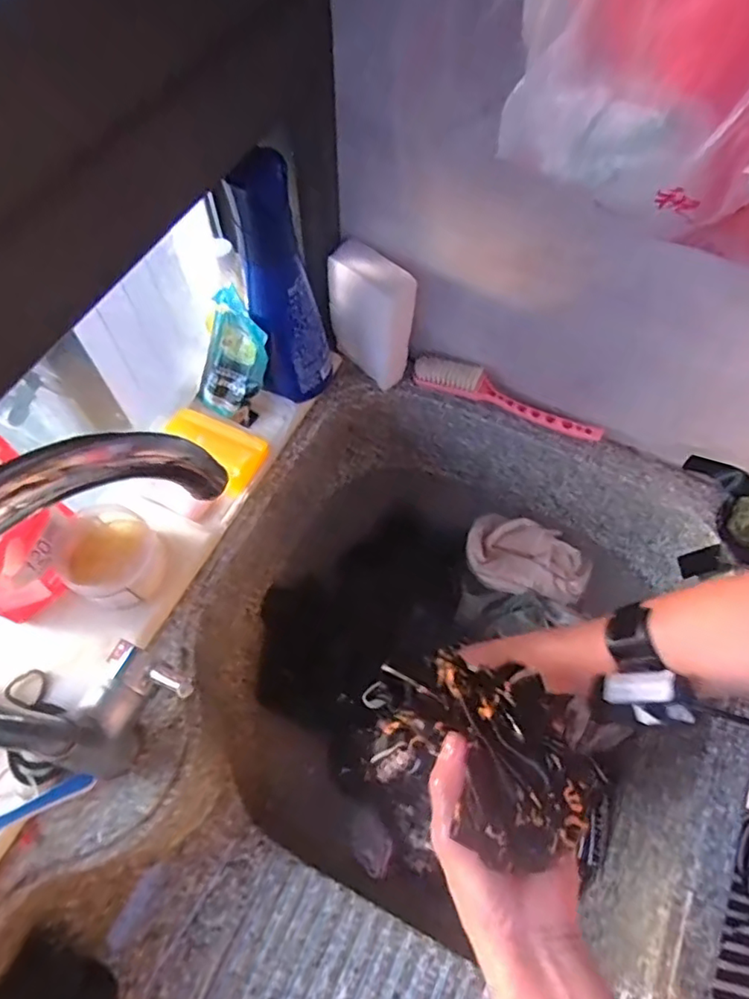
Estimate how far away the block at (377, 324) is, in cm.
62.4
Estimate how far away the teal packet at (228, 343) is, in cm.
60.0
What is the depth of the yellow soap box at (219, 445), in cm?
59.4
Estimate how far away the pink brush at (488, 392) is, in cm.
64.9
